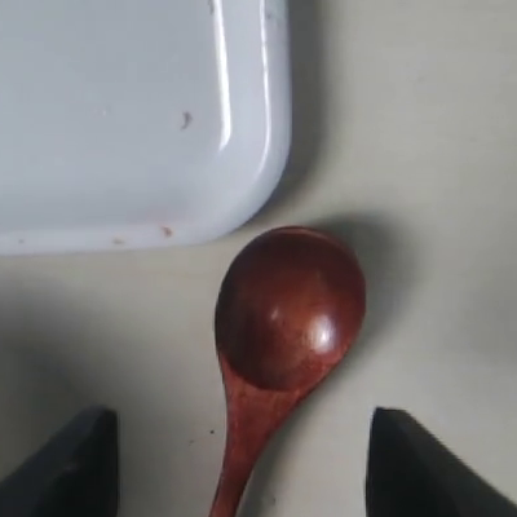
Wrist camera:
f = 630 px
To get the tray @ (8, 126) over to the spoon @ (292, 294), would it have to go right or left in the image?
right

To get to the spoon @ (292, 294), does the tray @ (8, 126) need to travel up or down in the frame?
down

